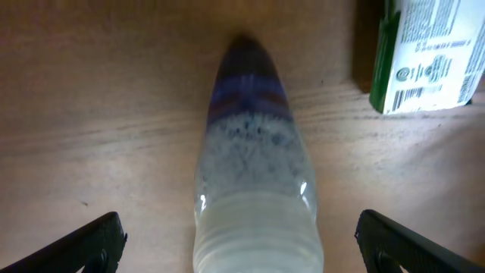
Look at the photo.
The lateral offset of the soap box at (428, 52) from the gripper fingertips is 0.10 m right.
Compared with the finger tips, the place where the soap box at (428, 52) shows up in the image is higher.
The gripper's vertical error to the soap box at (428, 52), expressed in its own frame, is 0.06 m up.
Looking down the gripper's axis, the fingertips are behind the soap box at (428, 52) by 0.07 m.
